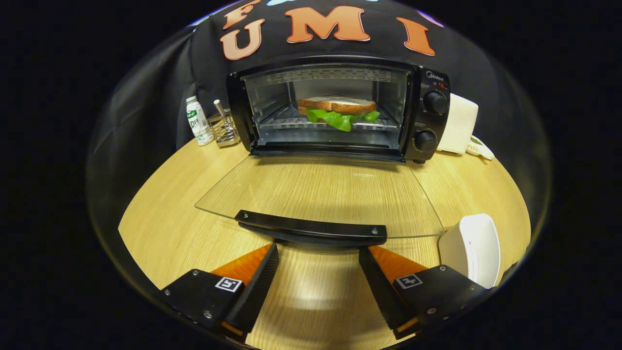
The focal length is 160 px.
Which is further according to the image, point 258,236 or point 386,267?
point 258,236

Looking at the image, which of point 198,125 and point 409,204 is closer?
point 409,204

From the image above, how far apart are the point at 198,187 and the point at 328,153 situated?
249 millimetres

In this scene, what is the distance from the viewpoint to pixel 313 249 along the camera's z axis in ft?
0.514

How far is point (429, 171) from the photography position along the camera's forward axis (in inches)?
8.98

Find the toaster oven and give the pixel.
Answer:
(340, 109)

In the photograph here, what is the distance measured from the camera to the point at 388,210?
18.7 cm

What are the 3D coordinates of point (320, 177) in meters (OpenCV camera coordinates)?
(0.007, -0.007, 0.234)

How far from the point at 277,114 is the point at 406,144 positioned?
0.264 meters

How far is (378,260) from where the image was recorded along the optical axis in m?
0.102

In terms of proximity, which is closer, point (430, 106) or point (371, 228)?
point (371, 228)

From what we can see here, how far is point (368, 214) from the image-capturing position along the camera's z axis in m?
0.186

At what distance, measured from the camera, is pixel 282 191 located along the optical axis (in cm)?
22.1

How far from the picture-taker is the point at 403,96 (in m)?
0.171

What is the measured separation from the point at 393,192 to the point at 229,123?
38.1 cm

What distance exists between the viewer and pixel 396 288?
61 millimetres

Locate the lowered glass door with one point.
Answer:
(316, 192)

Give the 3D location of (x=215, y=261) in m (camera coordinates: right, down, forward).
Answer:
(-0.129, 0.117, 0.148)

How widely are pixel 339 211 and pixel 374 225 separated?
0.077m
